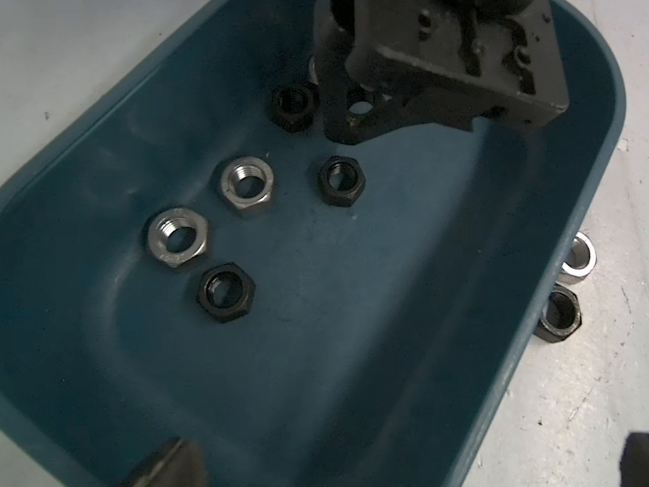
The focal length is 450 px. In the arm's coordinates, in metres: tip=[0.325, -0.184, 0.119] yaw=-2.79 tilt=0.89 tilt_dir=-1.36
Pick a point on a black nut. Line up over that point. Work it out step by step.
Black nut: at (227, 289)
Where the gripper would land: (349, 428)
Error right in the image ≈ -0.055 m
Error up in the image ≈ 0.051 m
Image right, in the arm's axes = (cos(yaw), sin(yaw)) = (cos(-2.79), sin(-2.79)) = (-0.939, -0.344)
Image up, in the arm's axes = (-sin(yaw), cos(yaw)) = (0.344, -0.939)
Move = error right · image right + error up · image up = -0.055 · (-0.939, -0.344) + 0.051 · (0.344, -0.939) = (0.069, -0.029) m
New position = tip + move = (0.325, -0.184) + (0.069, -0.029) = (0.394, -0.213) m
Distance to move = √(0.069² + (-0.029)²) = 0.075 m
Lined up before moving (within 0.02 m)? 0.075 ≥ 0.02, so no
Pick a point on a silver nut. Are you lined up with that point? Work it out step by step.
Silver nut: at (169, 242)
Where the gripper would land: (349, 428)
Error right in the image ≈ -0.080 m
Error up in the image ≈ 0.069 m
Image right, in the arm's axes = (cos(yaw), sin(yaw)) = (cos(-2.79), sin(-2.79)) = (-0.939, -0.344)
Image up, in the arm's axes = (-sin(yaw), cos(yaw)) = (0.344, -0.939)
Move = error right · image right + error up · image up = -0.080 · (-0.939, -0.344) + 0.069 · (0.344, -0.939) = (0.099, -0.037) m
New position = tip + move = (0.325, -0.184) + (0.099, -0.037) = (0.424, -0.221) m
Distance to move = √(0.099² + (-0.037)²) = 0.106 m
Lined up (within 0.02 m)? 0.106 ≥ 0.02, so no
